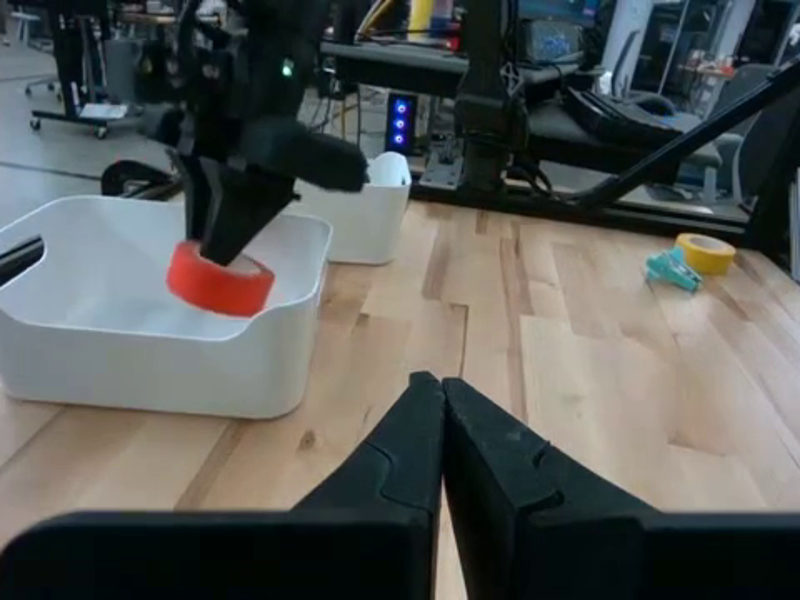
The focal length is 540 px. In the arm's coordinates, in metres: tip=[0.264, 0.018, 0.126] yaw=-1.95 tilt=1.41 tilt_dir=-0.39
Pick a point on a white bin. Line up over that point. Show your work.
White bin: pixel (95, 340)
Spot straight below the gripper: below the image
Gap right in the image ≈ -0.153 m
Gap up in the image ≈ 0.144 m
Image right, in the arm's axes = (cos(yaw), sin(yaw)) = (cos(-1.95), sin(-1.95)) = (-0.370, -0.929)
Image up, in the arm's axes = (-sin(yaw), cos(yaw)) = (0.929, -0.370)
Move = gap right * image right + gap up * image up = -0.153 * (-0.370, -0.929) + 0.144 * (0.929, -0.370) = (0.190, 0.089) m
Goal = tip + move = (0.264, 0.018) + (0.190, 0.089) = (0.454, 0.107) m
Length of the move = sqrt(0.190^2 + 0.089^2) = 0.210 m
Lined up before moving (within 0.02 m)? 0.210 >= 0.02, so no
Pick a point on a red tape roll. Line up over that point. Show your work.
Red tape roll: pixel (225, 290)
Spot straight below the gripper: below the image
Gap right in the image ≈ -0.097 m
Gap up in the image ≈ 0.181 m
Image right, in the arm's axes = (cos(yaw), sin(yaw)) = (cos(-1.95), sin(-1.95)) = (-0.370, -0.929)
Image up, in the arm's axes = (-sin(yaw), cos(yaw)) = (0.929, -0.370)
Move = gap right * image right + gap up * image up = -0.097 * (-0.370, -0.929) + 0.181 * (0.929, -0.370) = (0.204, 0.023) m
Goal = tip + move = (0.264, 0.018) + (0.204, 0.023) = (0.468, 0.041) m
Length of the move = sqrt(0.204^2 + 0.023^2) = 0.205 m
Lined up before moving (within 0.02 m)? 0.205 >= 0.02, so no
